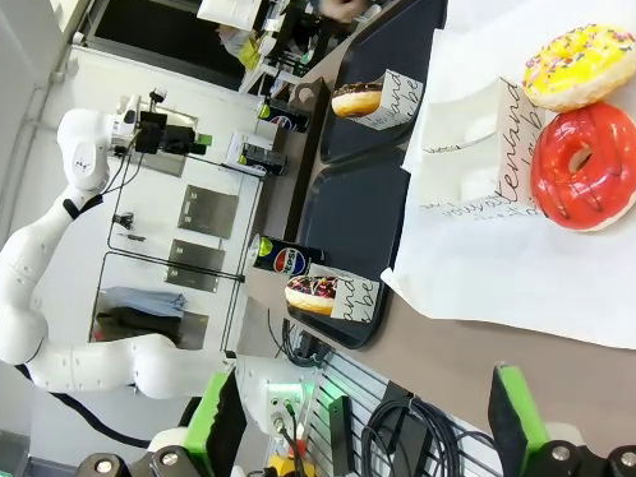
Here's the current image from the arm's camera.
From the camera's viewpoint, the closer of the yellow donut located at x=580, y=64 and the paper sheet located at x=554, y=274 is the yellow donut.
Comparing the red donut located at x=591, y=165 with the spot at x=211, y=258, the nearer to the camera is the red donut located at x=591, y=165.
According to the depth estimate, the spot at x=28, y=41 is 258.2 cm from the camera.
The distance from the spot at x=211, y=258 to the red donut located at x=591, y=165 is 415.1 cm.
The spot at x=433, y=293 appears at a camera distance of 40.7 cm.
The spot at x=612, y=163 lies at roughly 24.9 cm from the camera.
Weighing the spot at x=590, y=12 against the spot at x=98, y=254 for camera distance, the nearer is the spot at x=590, y=12.
